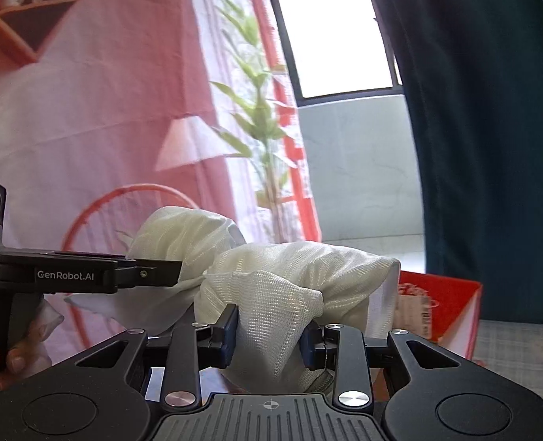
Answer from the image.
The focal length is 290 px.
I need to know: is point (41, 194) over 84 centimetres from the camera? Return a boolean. False
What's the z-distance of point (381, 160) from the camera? Approx. 192.2 centimetres
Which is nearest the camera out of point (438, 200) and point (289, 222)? Point (438, 200)
